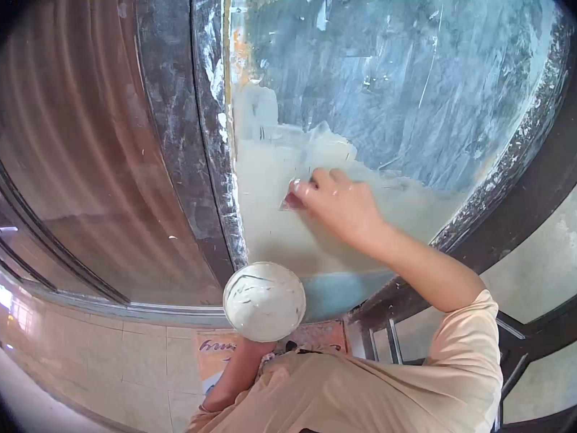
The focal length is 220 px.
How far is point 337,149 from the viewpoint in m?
0.318

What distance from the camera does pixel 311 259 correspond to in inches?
24.94

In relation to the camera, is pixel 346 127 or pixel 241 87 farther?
pixel 346 127

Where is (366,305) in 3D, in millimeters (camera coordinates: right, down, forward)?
(438, 498, 1123)

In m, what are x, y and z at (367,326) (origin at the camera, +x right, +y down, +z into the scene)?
(0.490, 0.677, 1.191)

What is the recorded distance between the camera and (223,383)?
1.094ft

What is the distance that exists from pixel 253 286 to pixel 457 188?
514 mm

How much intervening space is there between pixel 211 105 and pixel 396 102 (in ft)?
0.817

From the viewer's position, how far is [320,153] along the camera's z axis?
0.321m

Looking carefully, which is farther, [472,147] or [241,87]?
[472,147]

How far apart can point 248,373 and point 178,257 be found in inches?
32.94

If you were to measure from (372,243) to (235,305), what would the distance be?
266mm

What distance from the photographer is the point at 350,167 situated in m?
0.347

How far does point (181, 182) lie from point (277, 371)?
15.08 inches

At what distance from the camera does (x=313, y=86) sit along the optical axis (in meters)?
0.236

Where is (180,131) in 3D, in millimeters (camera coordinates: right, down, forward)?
(-153, -121, 270)

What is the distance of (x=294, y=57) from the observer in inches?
8.06

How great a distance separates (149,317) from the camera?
1.073m

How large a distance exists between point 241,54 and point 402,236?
0.309 meters

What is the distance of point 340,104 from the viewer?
0.851ft
